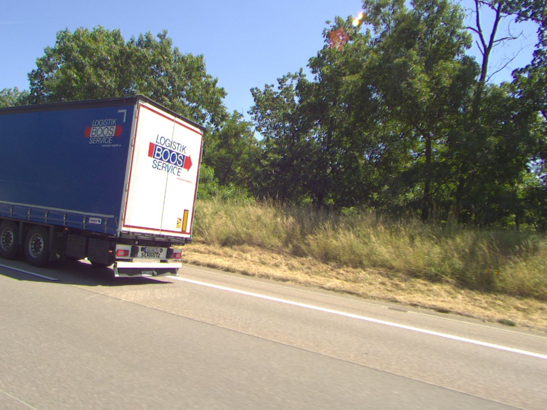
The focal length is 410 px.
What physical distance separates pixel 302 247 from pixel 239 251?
2.67m

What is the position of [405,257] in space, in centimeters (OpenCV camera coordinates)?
(464, 181, 1529)

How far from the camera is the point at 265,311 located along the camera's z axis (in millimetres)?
8401

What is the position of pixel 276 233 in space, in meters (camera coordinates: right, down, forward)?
(0.11, 1.19, 17.97)

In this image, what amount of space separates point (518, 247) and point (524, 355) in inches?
315

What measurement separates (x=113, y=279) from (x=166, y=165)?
331 cm

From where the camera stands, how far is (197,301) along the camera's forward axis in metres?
8.44

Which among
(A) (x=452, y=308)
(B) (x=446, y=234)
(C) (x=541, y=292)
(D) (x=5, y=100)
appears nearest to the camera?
(A) (x=452, y=308)

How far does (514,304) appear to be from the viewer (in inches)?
505

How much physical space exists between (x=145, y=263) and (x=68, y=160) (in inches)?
133

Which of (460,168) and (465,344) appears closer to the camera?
(465,344)

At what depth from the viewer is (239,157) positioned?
3701cm

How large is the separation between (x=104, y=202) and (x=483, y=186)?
66.2 ft

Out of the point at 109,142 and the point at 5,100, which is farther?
the point at 5,100

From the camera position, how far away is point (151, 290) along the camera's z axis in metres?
8.89

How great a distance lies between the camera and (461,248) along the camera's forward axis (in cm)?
1539

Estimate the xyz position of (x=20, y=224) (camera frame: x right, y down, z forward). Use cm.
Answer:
(-713, 52, 1097)

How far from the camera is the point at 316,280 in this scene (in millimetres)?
14463

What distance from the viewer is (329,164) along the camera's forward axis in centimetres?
2325

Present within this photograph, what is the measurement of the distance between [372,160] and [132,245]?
20.5 meters

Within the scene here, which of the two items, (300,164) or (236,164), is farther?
(236,164)

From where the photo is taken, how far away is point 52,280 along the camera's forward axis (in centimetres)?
833

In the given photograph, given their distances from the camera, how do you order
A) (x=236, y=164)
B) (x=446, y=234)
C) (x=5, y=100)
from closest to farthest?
(x=446, y=234) → (x=236, y=164) → (x=5, y=100)
